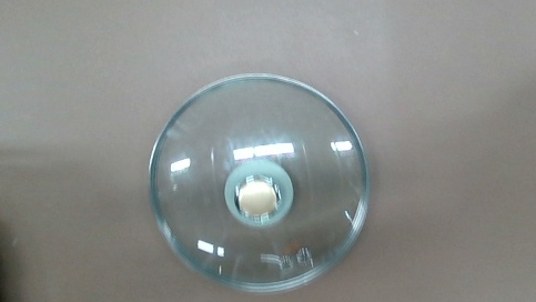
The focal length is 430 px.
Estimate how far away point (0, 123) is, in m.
0.46
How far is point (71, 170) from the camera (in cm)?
46.6
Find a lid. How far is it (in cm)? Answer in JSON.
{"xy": [260, 189], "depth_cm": 41.8}
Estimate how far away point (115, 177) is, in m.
0.47
